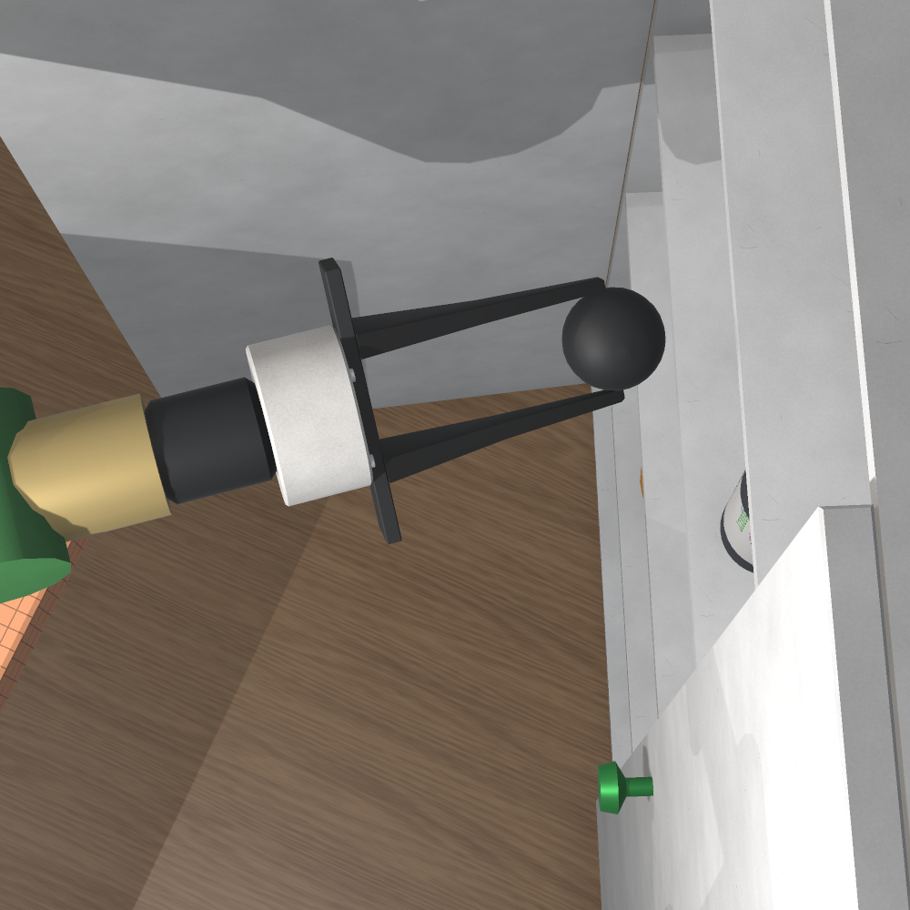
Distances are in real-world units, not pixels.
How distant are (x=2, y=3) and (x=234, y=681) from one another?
0.772 meters

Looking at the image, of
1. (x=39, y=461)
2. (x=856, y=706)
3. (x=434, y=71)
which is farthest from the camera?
(x=434, y=71)

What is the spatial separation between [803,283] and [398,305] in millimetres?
650

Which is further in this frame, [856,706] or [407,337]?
[407,337]

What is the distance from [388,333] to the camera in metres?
0.680

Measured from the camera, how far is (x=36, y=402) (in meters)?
1.587

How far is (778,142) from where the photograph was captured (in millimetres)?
720

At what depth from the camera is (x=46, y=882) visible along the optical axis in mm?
1485

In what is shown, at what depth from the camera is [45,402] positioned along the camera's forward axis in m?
1.587

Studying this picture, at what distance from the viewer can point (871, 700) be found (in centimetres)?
45.5

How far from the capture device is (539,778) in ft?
4.913

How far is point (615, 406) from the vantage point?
1.349 metres

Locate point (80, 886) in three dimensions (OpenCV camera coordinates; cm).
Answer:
(-30.1, 34.7, 148.3)

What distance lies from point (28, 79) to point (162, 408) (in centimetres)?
33.0

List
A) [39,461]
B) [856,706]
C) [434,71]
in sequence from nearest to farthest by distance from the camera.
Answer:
[856,706] → [39,461] → [434,71]

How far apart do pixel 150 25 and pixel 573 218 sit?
0.388 metres

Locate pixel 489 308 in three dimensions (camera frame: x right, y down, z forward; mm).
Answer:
(13, -55, 691)

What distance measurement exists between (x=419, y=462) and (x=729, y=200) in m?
0.157

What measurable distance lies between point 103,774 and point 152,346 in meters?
0.379

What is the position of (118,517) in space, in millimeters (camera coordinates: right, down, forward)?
(-123, 23, 674)

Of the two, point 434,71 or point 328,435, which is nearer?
point 328,435

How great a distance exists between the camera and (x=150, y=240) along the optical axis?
115.9 centimetres
